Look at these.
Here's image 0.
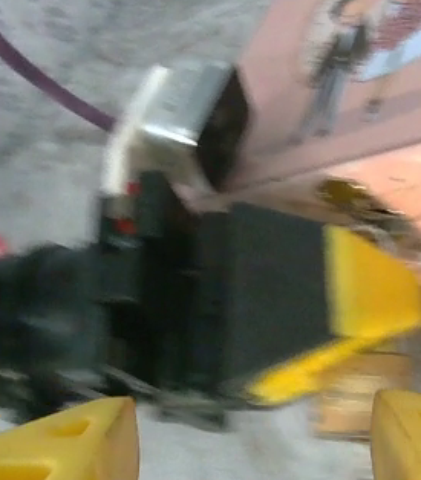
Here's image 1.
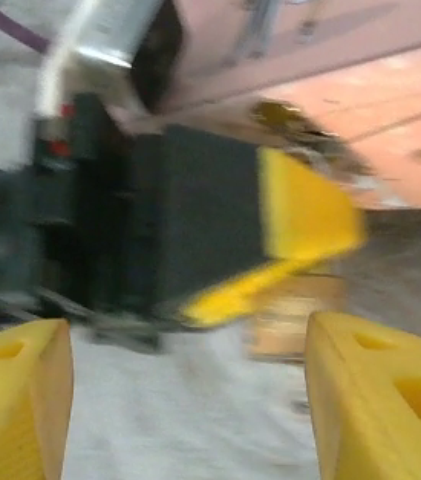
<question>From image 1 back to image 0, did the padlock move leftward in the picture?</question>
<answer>no</answer>
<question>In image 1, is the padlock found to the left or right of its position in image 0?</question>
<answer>left</answer>
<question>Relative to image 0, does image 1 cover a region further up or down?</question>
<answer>down</answer>
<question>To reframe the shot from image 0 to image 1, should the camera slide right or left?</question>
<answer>right</answer>
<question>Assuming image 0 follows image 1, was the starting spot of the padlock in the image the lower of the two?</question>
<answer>no</answer>
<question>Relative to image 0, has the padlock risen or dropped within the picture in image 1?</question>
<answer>risen</answer>
